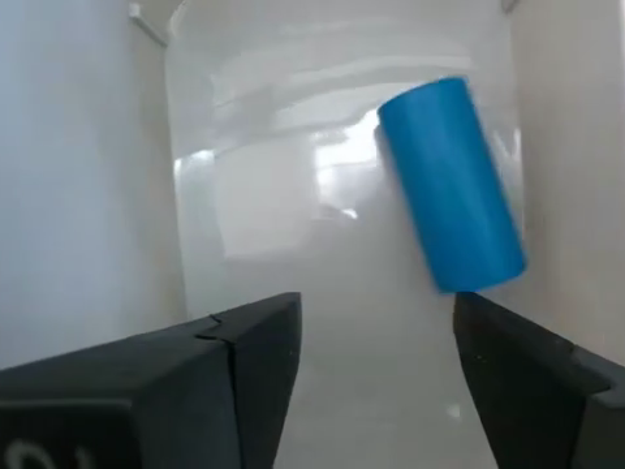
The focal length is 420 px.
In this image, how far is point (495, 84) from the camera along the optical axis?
14.5 centimetres

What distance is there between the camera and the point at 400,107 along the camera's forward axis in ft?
0.414

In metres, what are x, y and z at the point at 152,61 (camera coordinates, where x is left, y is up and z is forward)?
(0.053, 0.058, 0.146)

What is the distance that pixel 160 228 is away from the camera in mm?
144

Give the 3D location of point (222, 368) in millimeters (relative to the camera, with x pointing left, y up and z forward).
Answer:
(13, -19, 62)

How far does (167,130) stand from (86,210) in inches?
2.12

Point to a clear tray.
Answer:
(61, 183)

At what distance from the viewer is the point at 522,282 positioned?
14.5cm

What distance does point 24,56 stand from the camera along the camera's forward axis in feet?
0.303

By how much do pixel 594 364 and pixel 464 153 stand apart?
7.3 cm

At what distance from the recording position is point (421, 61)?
0.147 metres

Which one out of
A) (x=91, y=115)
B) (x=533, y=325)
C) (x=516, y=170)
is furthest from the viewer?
(x=516, y=170)

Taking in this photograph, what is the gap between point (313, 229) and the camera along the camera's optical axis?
0.498ft

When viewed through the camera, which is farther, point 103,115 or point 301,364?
point 301,364

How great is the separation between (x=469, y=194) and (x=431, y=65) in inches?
2.13

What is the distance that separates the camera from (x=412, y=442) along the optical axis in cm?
15.0

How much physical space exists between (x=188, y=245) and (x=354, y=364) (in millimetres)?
74

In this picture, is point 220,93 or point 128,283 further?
point 220,93
